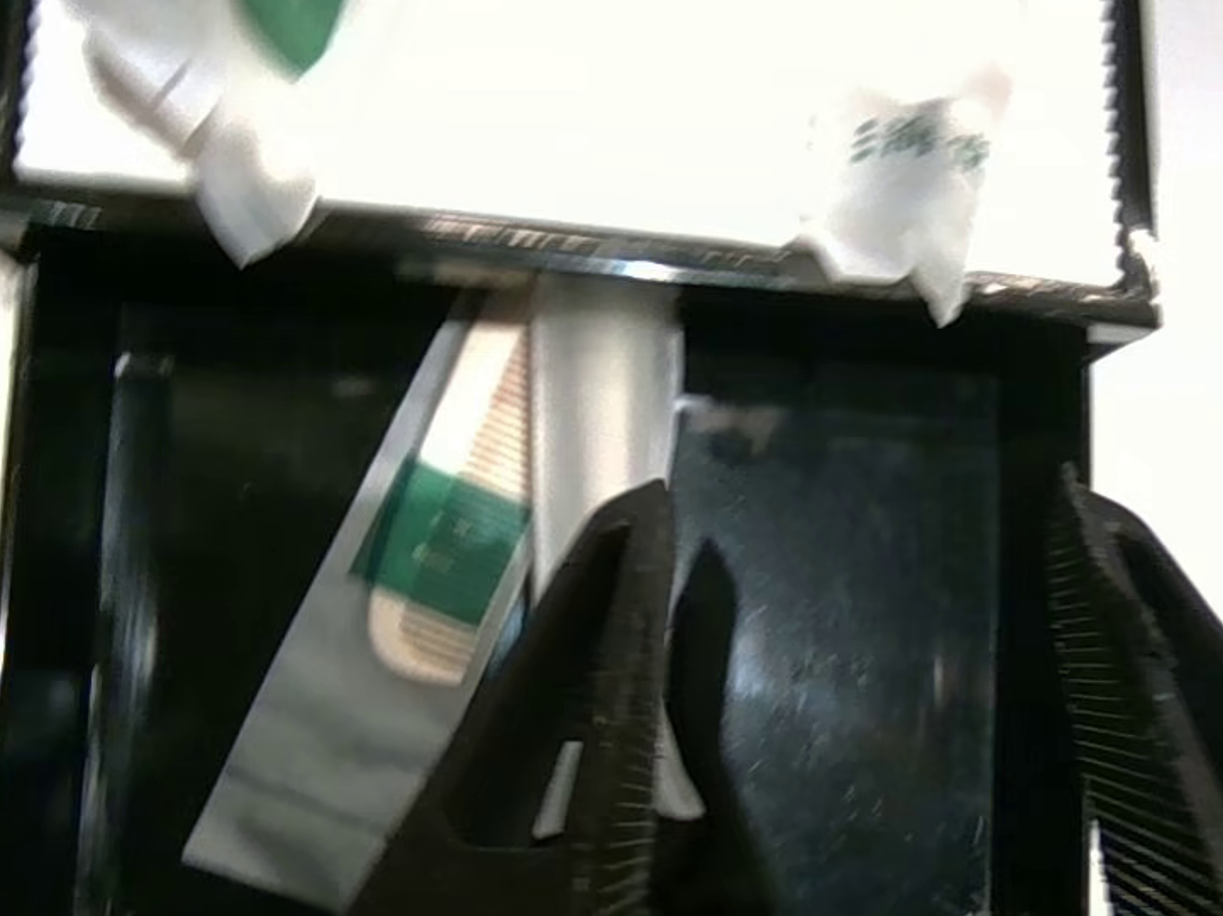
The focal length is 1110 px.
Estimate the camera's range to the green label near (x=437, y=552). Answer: 22.7 centimetres
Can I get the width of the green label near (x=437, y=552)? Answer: 2.8 centimetres
